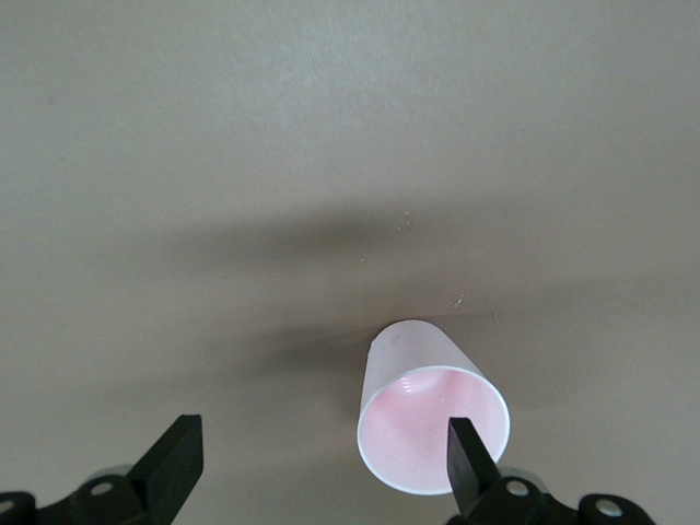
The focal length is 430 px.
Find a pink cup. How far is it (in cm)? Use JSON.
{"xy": [421, 383], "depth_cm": 28.9}
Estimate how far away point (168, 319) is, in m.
0.271
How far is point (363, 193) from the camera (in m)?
0.252
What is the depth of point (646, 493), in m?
0.329
